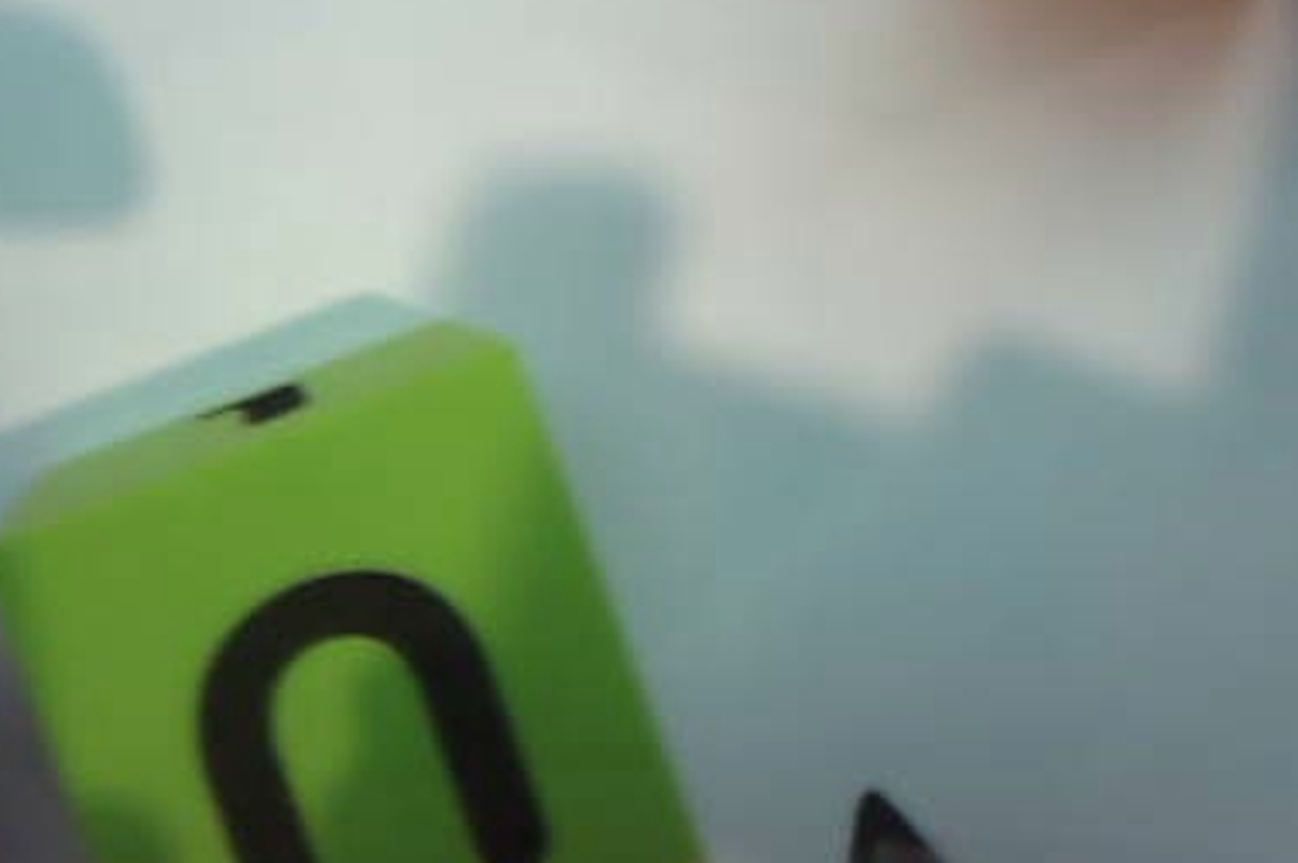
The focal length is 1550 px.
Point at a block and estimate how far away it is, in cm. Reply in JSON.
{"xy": [309, 618], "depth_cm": 13.7}
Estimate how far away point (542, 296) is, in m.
0.192
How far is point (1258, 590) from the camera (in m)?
0.209
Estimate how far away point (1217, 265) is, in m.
0.209
